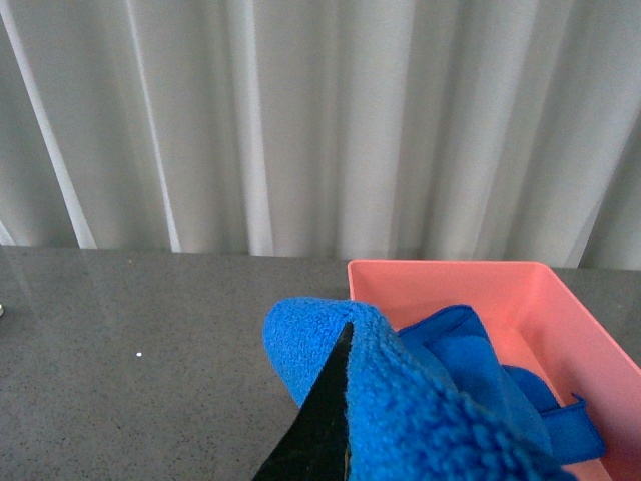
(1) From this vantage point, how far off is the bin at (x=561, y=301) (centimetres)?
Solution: 44.2 cm
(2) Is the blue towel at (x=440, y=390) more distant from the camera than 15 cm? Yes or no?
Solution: no
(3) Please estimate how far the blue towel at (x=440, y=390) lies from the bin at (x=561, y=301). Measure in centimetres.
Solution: 44.9 cm
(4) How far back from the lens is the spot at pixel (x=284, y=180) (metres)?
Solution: 0.622 m
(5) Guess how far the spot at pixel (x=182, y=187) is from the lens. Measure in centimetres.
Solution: 63.9 cm
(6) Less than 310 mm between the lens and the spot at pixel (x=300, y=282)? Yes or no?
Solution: no
